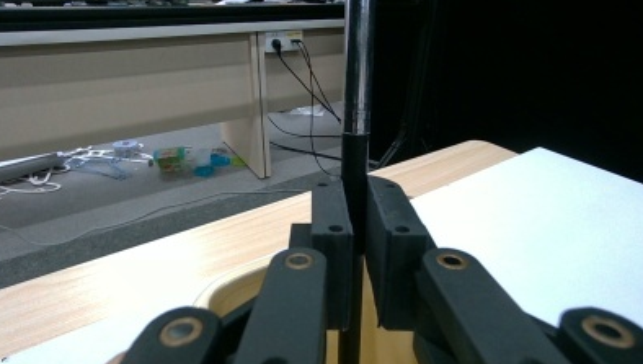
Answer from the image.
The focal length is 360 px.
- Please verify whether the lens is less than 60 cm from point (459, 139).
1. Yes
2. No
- 2. No
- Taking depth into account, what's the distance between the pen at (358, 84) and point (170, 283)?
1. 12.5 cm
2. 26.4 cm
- 2. 26.4 cm
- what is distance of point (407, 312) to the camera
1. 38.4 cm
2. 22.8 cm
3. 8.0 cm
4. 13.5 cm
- 3. 8.0 cm
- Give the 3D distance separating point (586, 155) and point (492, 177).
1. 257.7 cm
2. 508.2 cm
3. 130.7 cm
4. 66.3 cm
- 4. 66.3 cm
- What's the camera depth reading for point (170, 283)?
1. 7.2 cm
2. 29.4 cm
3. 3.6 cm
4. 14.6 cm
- 2. 29.4 cm
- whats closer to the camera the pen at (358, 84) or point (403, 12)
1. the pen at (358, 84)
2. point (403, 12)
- 1. the pen at (358, 84)
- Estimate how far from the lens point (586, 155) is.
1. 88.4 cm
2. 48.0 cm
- 1. 88.4 cm
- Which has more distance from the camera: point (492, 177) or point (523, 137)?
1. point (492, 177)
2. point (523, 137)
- 2. point (523, 137)
